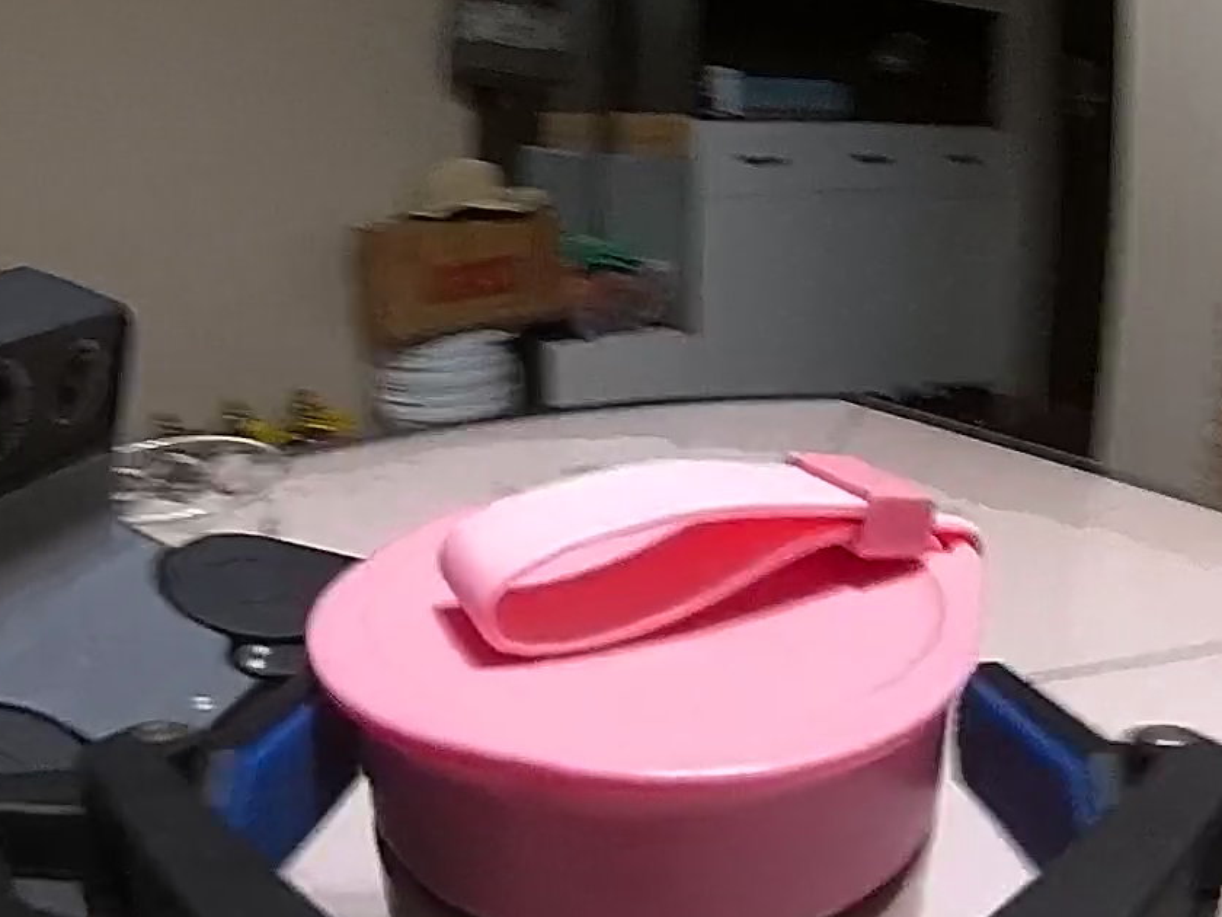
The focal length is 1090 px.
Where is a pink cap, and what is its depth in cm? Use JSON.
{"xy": [653, 796], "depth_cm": 9.9}
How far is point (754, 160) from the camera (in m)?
2.564
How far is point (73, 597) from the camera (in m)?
0.184
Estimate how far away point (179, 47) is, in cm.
203.8
